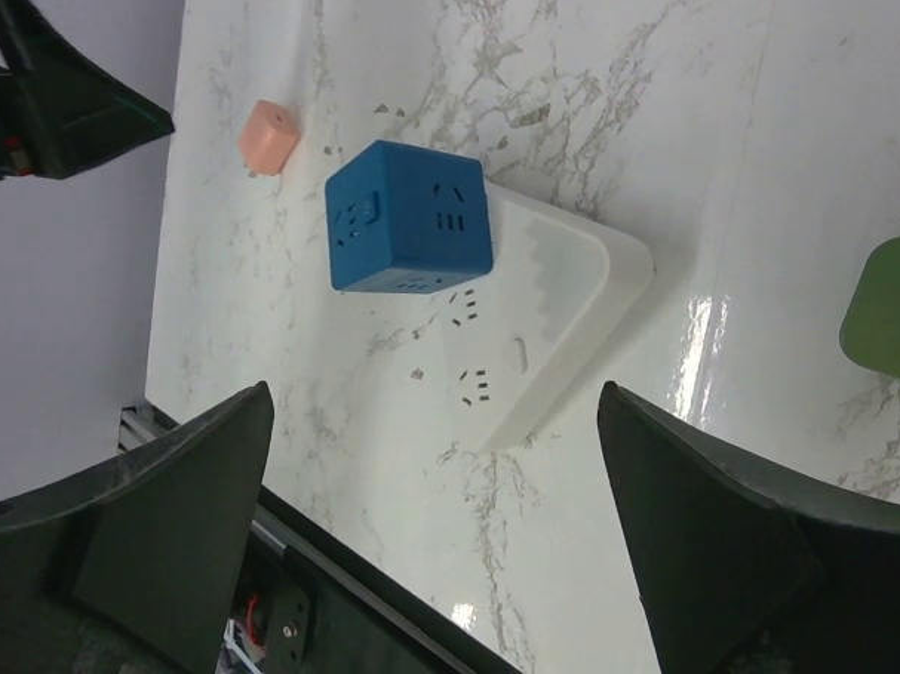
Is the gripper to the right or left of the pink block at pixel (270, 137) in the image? Right
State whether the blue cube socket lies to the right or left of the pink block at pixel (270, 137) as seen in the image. Right
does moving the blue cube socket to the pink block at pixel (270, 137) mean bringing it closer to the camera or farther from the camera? Farther
